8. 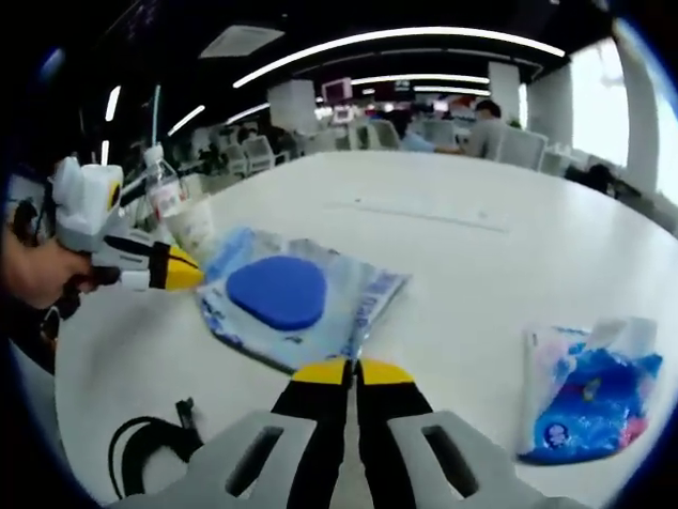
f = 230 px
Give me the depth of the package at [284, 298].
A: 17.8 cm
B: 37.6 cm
A: 17.8 cm
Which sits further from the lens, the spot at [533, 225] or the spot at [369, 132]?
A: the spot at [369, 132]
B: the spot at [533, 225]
A: the spot at [369, 132]
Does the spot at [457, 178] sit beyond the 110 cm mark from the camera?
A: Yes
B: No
B: No
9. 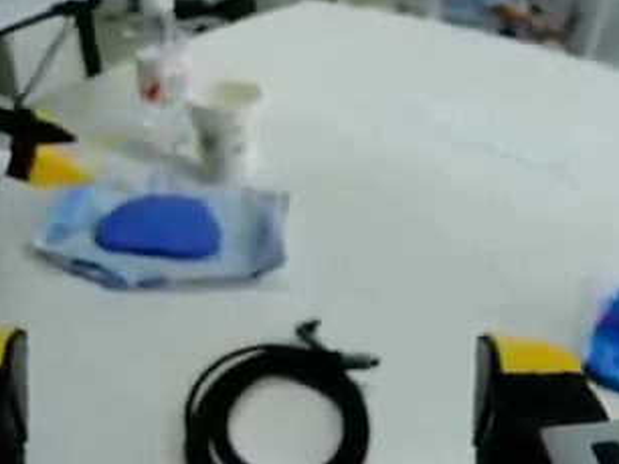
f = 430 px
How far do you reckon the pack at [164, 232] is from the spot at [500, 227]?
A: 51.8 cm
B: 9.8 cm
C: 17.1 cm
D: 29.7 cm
D: 29.7 cm
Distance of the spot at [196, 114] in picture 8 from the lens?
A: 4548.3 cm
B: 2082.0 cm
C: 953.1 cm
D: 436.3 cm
D: 436.3 cm
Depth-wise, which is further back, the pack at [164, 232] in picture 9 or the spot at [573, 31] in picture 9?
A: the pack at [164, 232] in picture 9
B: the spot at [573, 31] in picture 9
B: the spot at [573, 31] in picture 9
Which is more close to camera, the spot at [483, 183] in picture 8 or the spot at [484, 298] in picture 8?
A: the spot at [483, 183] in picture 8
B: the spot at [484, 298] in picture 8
B: the spot at [484, 298] in picture 8
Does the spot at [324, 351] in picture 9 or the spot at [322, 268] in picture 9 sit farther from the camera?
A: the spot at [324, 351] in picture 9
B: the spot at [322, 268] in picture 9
B: the spot at [322, 268] in picture 9
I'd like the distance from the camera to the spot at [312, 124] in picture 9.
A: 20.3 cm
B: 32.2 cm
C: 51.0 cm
C: 51.0 cm
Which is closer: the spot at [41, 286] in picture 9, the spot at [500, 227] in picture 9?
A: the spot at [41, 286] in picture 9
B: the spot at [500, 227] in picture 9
A: the spot at [41, 286] in picture 9
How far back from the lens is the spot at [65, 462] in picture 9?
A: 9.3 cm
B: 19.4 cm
B: 19.4 cm
